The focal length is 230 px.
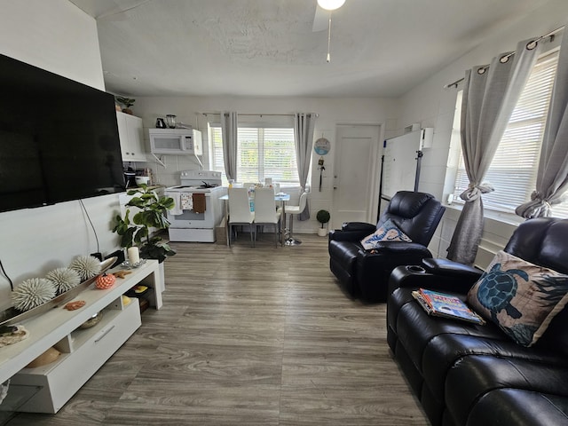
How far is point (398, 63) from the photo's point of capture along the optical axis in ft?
8.82

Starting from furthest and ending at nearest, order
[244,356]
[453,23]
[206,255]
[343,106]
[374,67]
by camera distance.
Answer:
[343,106] > [206,255] > [374,67] > [453,23] > [244,356]

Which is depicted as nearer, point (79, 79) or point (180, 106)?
point (79, 79)

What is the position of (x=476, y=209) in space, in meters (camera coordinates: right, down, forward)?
(1.77, -0.03, 2.12)

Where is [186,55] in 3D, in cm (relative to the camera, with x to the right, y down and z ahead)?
(-108, -175, 256)

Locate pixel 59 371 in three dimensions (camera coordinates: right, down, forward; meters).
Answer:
(-1.19, 0.84, 1.22)

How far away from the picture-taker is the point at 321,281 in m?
2.65

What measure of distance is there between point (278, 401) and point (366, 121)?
4.22 meters

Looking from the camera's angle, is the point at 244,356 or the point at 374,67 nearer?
the point at 244,356

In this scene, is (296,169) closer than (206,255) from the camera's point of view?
No

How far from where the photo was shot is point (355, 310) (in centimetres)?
212

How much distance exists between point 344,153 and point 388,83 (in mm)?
1318

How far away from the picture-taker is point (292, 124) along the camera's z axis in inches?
165

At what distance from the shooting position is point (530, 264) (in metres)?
1.24

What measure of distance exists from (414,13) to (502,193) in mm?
1710

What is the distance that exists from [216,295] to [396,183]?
9.89 feet

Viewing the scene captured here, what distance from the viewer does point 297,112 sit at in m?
4.14

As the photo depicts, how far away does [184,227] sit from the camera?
3.92 metres

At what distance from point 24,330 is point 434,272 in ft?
7.60

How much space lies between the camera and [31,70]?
1273mm

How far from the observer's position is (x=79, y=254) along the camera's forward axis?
1757 mm

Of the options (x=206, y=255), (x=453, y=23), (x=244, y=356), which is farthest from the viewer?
(x=206, y=255)

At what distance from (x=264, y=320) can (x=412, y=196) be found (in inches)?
76.5
